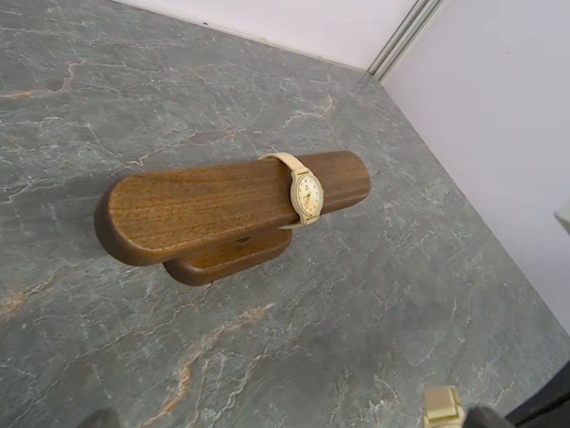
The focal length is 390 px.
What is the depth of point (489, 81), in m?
0.715
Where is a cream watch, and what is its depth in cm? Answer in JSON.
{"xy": [307, 196], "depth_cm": 29.8}
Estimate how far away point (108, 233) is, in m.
0.206
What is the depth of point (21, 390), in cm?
21.0
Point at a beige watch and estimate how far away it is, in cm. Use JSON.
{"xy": [442, 420], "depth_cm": 16.7}
